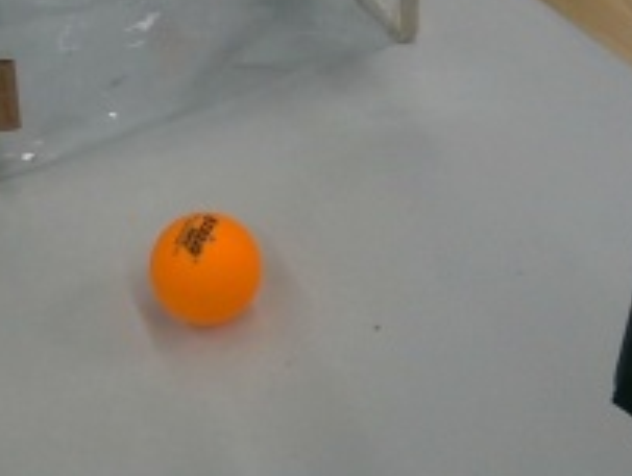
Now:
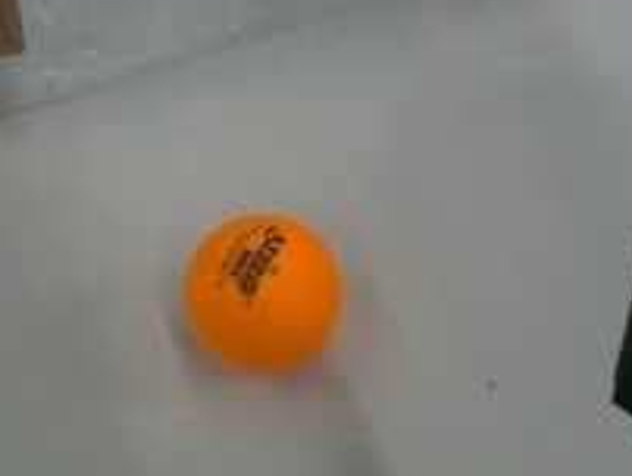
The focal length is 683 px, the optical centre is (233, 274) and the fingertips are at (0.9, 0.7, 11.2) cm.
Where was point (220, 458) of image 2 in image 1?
[183, 392]
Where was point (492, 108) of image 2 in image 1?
[360, 153]
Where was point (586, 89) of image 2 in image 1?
[424, 138]
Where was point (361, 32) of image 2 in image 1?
[261, 110]
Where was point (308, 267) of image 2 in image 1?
[235, 239]
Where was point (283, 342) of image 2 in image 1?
[222, 289]
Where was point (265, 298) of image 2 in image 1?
[208, 255]
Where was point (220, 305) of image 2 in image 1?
[176, 267]
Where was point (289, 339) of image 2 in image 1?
[226, 286]
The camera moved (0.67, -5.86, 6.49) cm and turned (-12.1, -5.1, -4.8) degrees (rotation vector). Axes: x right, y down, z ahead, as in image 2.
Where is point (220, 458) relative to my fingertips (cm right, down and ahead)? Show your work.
Match in image 1: (183, 392)
Lens distortion: small
With the camera's turn undone = (183, 392) rotated by (12.1, 5.1, 4.8) degrees = (241, 245)
Disparity in y = 245 - 458 = -213 px
Pixels from centre = 245 - 274 = -29 px
Depth = (focal length × move down - pixels from centre × move ahead) / disparity = (683 × (-5.86) - (-29) × 6.49) / (-213) = (-4002.38 - (-188.21)) / (-213) = -3814.17 / (-213) = 17.9 cm
Right of the camera = (x - centre x) × depth / focal length = (220 - 233) × 17.9 / 683 = -0.3 cm
Down from the camera = (y - centre y) × depth / focal length = (458 - 274) × 17.9 / 683 = 4.8 cm
From the fingertips = (right, down, depth) - fingertips = (-0.3, 4.8, 17.9) - (0.9, 0.7, 11.2) = (-1.2, 4.1, 6.7) cm
If I closed now, would that point be between the fingertips? no
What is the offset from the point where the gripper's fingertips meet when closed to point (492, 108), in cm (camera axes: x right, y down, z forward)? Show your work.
Match in image 1: (360, 153)
Lens distortion: small
With the camera's turn undone = (360, 153) rotated by (12.1, 5.1, 4.8) degrees = (451, 7)
Disparity in y = 7 - 108 = -101 px
Pixels from centre = 7 - 274 = -267 px
Depth = (focal length × move down - pixels from centre × move ahead) / disparity = (683 × (-5.86) - (-267) × 6.49) / (-101) = (-4002.38 - (-1732.83)) / (-101) = -2269.55 / (-101) = 22.5 cm
Right of the camera = (x - centre x) × depth / focal length = (492 - 233) × 22.5 / 683 = 8.5 cm
Down from the camera = (y - centre y) × depth / focal length = (108 - 274) × 22.5 / 683 = -5.5 cm
From the fingertips = (right, down, depth) - fingertips = (8.5, -5.5, 22.5) - (0.9, 0.7, 11.2) = (7.6, -6.2, 11.3) cm
If I closed now, would that point be between the fingertips? no
